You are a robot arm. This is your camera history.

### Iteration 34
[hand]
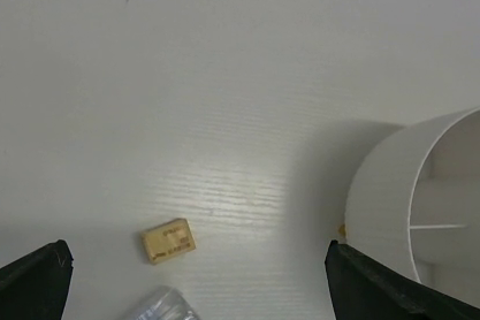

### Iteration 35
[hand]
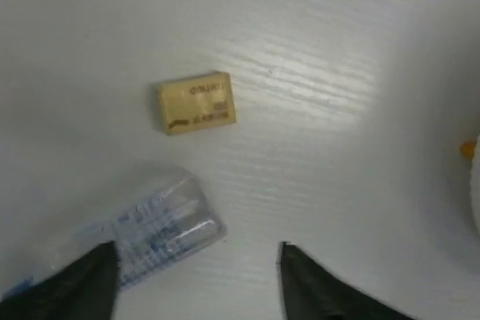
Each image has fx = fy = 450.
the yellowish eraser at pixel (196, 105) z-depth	20 centimeters
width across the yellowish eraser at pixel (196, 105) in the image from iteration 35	2 centimeters
